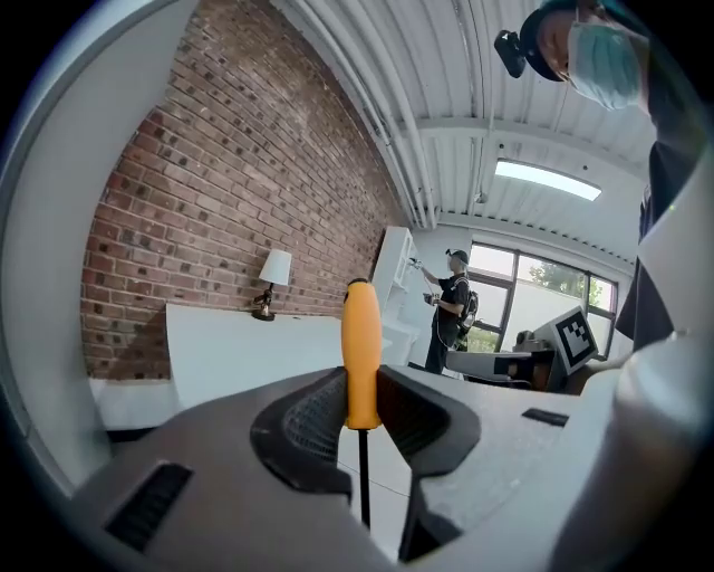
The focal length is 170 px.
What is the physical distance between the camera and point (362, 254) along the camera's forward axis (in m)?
1.844

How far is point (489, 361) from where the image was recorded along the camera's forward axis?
15.2cm

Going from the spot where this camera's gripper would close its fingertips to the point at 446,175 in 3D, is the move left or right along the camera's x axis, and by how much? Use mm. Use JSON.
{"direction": "right", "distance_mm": 1279}

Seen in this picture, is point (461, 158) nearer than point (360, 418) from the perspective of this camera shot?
No

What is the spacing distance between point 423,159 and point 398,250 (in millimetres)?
1083

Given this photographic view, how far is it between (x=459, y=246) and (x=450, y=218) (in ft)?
1.908

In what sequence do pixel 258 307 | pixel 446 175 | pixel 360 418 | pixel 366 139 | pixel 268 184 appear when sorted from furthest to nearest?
pixel 446 175 → pixel 366 139 → pixel 258 307 → pixel 268 184 → pixel 360 418

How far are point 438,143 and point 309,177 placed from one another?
1.756 metres

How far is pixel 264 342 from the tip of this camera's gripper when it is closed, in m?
0.667

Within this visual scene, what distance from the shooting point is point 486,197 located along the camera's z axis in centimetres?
167.2

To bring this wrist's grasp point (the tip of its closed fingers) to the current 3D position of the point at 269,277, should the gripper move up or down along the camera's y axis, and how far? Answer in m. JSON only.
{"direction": "up", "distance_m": 0.093}

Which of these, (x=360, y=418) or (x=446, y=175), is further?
(x=446, y=175)

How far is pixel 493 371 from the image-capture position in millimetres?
144

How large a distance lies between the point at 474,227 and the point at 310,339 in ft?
11.034

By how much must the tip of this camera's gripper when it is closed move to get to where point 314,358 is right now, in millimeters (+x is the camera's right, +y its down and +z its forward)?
(-197, 244, 530)

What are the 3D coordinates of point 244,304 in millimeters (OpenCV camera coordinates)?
(-658, 110, 847)

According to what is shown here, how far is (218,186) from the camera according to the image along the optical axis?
57.5 centimetres

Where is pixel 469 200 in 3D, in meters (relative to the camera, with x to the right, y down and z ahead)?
(1.876, -1.463, 2.441)

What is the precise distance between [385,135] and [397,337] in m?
2.138

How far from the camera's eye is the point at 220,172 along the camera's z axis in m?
0.560

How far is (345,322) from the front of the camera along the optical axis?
0.108 metres

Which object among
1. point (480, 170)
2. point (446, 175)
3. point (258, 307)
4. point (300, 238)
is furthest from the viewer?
point (446, 175)

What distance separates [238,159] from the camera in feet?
1.981

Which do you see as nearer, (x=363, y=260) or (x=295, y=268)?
(x=295, y=268)

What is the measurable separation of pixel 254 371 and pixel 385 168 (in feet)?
7.557

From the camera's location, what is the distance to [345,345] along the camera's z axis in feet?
0.339

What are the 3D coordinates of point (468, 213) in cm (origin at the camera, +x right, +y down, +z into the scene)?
(207.2, -137.4, 279.1)
